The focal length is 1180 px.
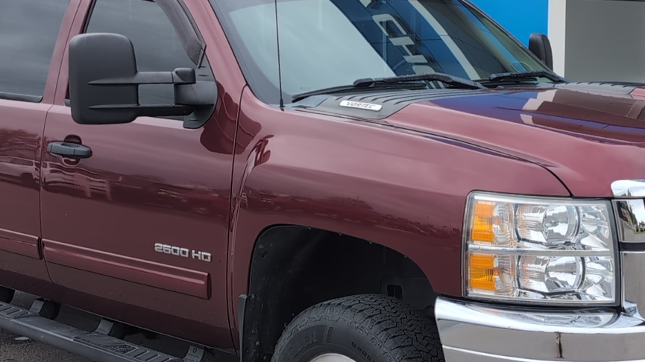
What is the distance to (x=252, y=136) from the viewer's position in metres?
4.12

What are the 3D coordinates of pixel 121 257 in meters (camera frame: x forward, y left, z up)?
(4.62, 0.78, -0.30)

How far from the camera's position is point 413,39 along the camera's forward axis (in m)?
4.76

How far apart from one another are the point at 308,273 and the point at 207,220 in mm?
410

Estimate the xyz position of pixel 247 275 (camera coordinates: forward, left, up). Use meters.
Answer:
(4.08, 0.26, -0.33)

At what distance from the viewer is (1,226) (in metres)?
5.26

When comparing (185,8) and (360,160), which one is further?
(185,8)

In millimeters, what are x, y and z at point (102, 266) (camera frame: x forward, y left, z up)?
(4727, 874, -340)

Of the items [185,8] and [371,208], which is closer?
[371,208]

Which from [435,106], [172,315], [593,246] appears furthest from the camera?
[172,315]

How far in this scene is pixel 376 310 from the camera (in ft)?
11.9

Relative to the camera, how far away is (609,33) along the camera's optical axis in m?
11.7

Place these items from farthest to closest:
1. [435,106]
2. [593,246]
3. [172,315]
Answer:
[172,315] → [435,106] → [593,246]

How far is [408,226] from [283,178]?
0.59 meters

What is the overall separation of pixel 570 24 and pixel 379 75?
7.17m

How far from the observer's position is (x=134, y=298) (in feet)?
15.3

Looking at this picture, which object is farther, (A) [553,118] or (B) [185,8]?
(B) [185,8]

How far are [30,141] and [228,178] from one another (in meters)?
1.27

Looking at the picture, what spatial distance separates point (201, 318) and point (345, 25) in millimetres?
1265

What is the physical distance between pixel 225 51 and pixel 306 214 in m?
0.86

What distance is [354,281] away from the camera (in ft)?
14.0

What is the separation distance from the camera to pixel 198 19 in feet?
14.8

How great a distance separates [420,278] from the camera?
3.94 m
